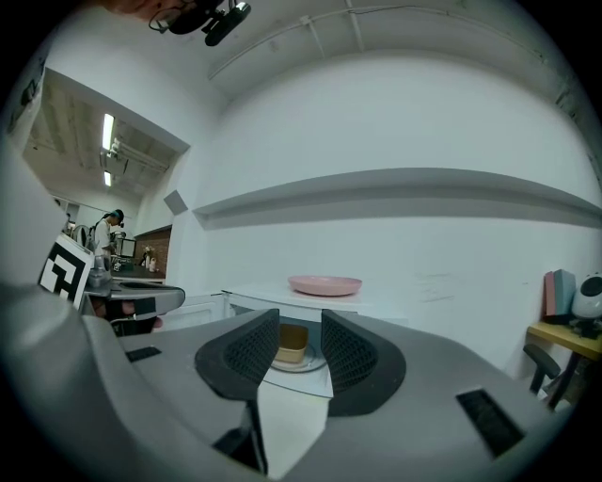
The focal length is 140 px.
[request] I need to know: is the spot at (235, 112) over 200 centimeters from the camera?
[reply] No
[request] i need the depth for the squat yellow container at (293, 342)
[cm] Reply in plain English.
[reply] The range from the camera to the squat yellow container at (293, 342) is 44.7 centimeters.
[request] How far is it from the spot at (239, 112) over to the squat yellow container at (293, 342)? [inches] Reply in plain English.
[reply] The straight-line distance between the spot at (239, 112) and the squat yellow container at (293, 342) is 76.7 inches.
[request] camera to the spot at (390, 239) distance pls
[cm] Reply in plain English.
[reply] Along the camera's viewing axis, the spot at (390, 239) is 58.0 centimeters out.
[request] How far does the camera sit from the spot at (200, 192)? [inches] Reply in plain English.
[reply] From the viewpoint of this photo, the spot at (200, 192) is 42.2 inches away.
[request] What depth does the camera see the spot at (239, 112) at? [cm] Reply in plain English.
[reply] The spot at (239, 112) is at a depth of 114.0 centimeters.
